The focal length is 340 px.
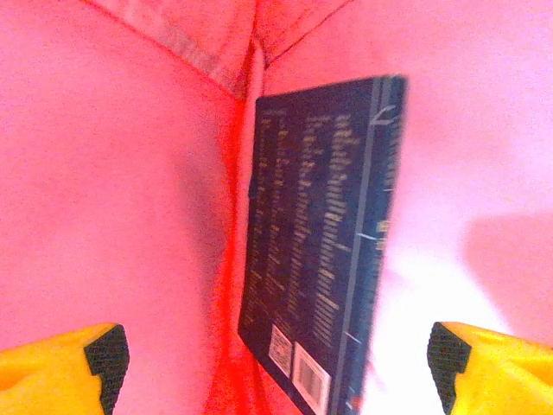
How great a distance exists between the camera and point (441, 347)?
0.285 feet

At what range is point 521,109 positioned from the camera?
12.7cm

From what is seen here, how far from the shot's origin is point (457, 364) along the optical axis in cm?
8.0

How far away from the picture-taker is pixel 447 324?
0.281ft

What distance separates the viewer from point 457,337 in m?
0.079

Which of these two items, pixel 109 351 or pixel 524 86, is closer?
pixel 109 351

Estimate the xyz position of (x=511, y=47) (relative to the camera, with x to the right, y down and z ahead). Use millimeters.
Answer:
(90, -63, 129)

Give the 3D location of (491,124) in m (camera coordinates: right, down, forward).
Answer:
(0.086, -0.035, 0.136)

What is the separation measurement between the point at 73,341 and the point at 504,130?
0.522 feet

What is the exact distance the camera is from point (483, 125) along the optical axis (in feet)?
0.453

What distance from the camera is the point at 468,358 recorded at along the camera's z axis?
0.248 feet

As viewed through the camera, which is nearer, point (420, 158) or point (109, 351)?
point (109, 351)

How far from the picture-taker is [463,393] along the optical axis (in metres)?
0.078

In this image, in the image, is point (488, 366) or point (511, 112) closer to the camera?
point (488, 366)

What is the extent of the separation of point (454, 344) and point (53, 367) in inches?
3.47

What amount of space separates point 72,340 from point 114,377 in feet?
0.054

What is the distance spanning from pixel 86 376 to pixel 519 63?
0.563 feet
